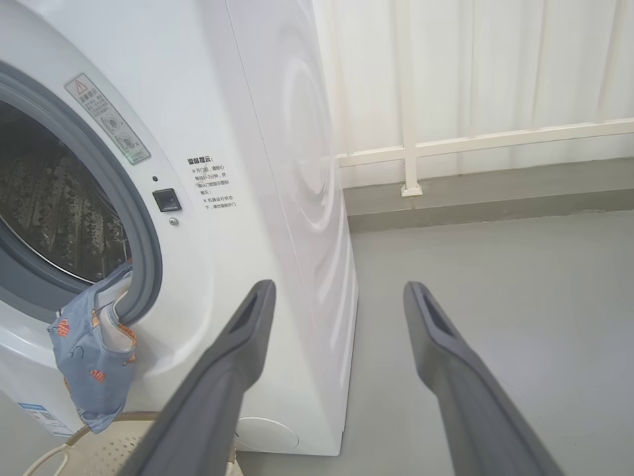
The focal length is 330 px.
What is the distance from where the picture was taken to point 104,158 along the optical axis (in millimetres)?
290

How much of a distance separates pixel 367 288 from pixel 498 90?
690 millimetres

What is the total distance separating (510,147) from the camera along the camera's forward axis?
3.390 ft

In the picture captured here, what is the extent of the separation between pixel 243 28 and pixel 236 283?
222mm

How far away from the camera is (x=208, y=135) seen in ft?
0.805

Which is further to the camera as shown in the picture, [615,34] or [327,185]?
[615,34]

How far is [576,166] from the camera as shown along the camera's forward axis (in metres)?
1.003

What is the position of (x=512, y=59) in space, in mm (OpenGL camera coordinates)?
(540, 496, -860)

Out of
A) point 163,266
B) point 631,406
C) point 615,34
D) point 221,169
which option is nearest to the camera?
point 221,169

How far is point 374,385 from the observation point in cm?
59.2

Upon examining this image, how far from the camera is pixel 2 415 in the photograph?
710 millimetres

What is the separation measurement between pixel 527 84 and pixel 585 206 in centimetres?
38.9

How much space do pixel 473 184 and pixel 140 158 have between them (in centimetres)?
100.8

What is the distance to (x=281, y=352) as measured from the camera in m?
0.360

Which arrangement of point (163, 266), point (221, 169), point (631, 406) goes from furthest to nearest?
point (631, 406) → point (163, 266) → point (221, 169)

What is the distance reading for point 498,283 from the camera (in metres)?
0.755

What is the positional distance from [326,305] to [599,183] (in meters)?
0.967

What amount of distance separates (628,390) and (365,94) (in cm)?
90.9

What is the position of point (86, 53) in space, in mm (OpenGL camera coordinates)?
(-165, 132, -228)

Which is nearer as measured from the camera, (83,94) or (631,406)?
(83,94)

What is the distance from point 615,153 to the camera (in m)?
0.971

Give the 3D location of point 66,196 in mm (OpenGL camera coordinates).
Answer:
(-428, 70, -551)

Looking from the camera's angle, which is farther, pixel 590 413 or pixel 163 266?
pixel 590 413
